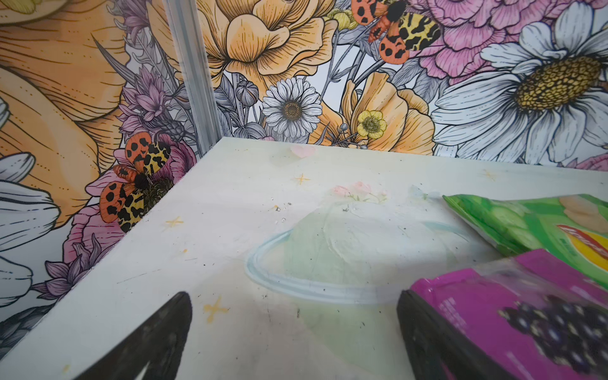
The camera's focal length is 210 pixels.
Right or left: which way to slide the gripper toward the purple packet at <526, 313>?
right
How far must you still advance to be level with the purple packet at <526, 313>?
approx. 2.3cm
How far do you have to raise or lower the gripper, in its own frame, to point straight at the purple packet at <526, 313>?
4.1cm down
